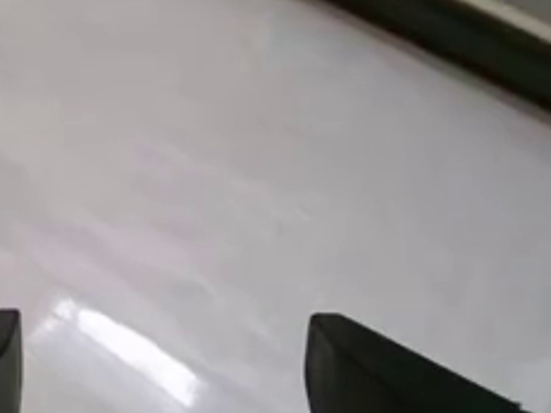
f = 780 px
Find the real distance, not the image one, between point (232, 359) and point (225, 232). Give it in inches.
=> about 2.2 inches
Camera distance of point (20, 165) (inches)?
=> about 13.7 inches
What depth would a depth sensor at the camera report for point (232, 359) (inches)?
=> about 13.0 inches
